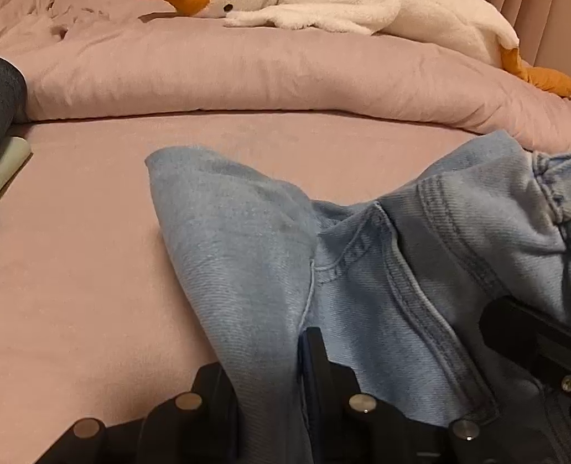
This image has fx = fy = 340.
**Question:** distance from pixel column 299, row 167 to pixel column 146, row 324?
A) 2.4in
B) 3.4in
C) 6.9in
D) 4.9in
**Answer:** C)

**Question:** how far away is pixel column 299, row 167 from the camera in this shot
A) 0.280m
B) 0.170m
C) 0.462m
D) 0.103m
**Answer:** A)

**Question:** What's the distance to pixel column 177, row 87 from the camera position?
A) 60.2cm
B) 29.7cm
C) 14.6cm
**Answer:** B)

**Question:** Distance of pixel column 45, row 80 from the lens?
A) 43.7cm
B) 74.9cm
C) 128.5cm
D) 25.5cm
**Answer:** D)

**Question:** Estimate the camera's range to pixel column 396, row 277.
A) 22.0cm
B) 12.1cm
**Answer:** B)

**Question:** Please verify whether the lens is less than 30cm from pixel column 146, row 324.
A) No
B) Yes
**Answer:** B)

